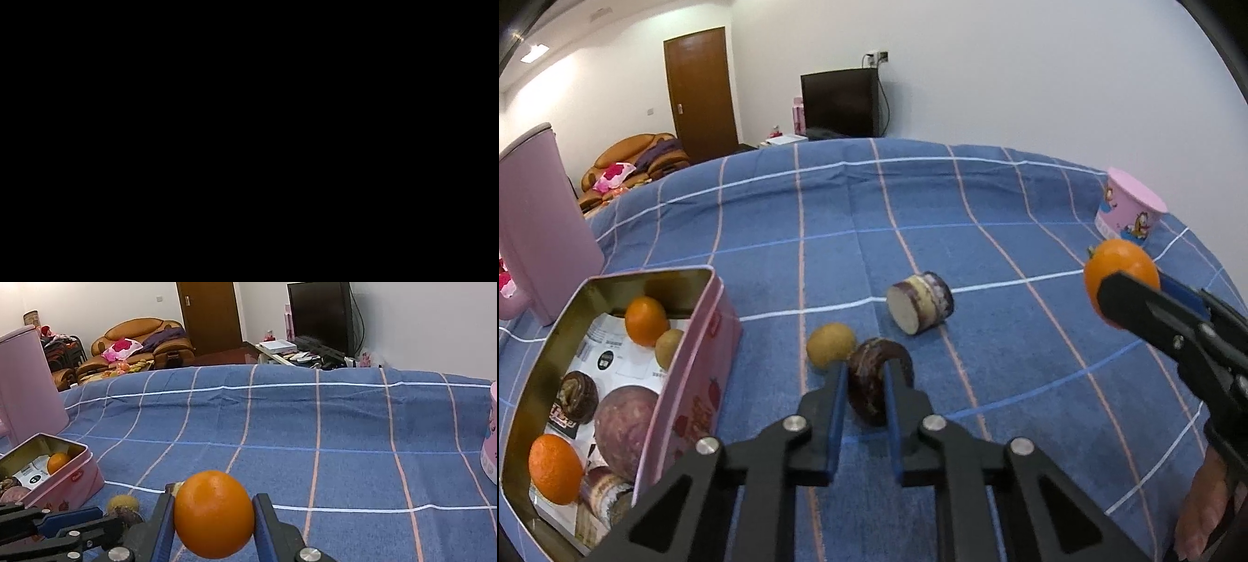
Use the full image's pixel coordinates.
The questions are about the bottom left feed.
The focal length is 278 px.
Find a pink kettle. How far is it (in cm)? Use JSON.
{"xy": [17, 385], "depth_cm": 40.5}
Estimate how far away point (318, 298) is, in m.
1.527
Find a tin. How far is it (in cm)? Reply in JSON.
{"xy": [73, 480], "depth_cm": 26.1}
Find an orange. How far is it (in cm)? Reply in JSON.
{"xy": [214, 515], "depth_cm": 10.4}
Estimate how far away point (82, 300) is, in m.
3.736
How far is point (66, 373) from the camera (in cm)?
328.7
